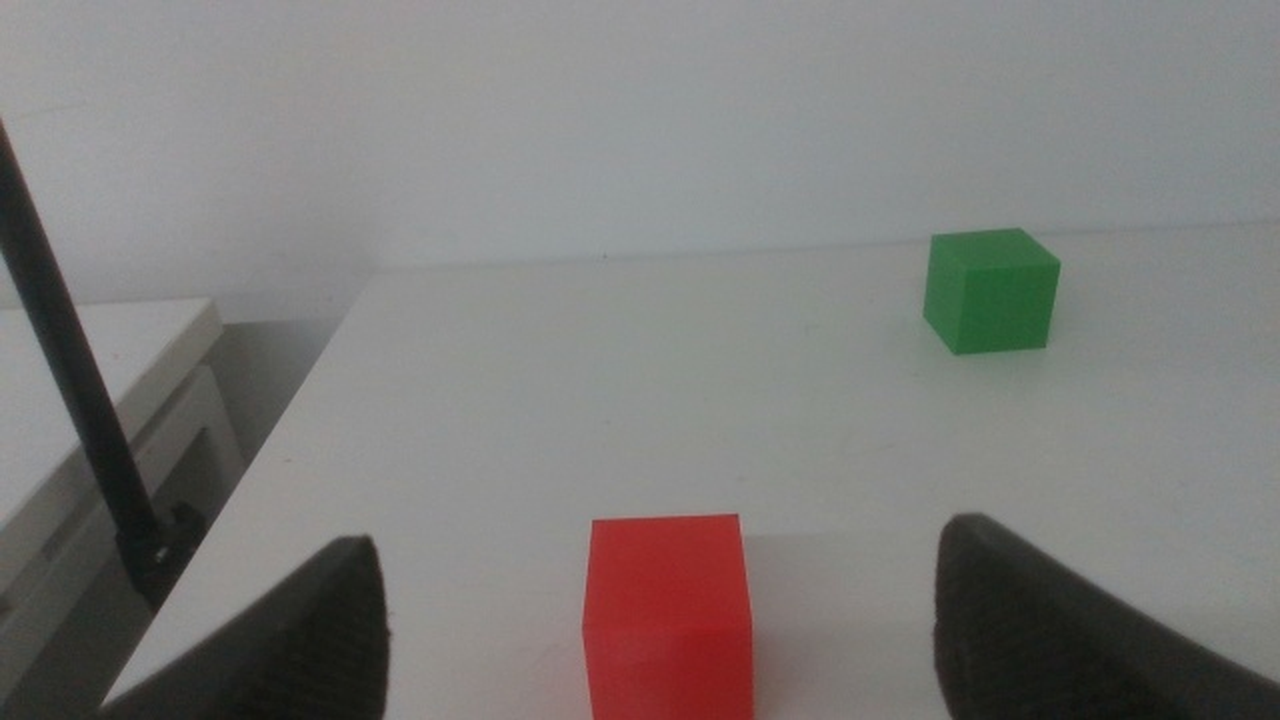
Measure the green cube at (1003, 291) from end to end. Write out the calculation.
Actual span ~ 7.1 cm
Endpoints: (927, 291), (1055, 291)
Apparent span = 1055 - 927 = 128 px
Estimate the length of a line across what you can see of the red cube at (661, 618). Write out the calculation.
Actual span ~ 4.8 cm
Endpoints: (585, 618), (751, 618)
Apparent span = 751 - 585 = 166 px
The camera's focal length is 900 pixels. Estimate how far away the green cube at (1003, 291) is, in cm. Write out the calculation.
Depth = focal length * actual span / apparent span = 900 * 7.1 / 128 = 49.9 cm
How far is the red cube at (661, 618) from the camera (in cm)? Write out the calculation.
Depth = focal length * actual span / apparent span = 900 * 4.8 / 166 = 26.0 cm
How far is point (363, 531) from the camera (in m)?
0.398
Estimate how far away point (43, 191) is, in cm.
61.6
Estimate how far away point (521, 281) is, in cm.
63.1
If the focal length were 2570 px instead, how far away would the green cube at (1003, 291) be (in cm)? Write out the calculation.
Depth = focal length * actual span / apparent span = 2570 * 7.1 / 128 = 142.6 cm
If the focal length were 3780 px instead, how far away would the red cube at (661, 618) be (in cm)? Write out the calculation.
Depth = focal length * actual span / apparent span = 3780 * 4.8 / 166 = 109.3 cm
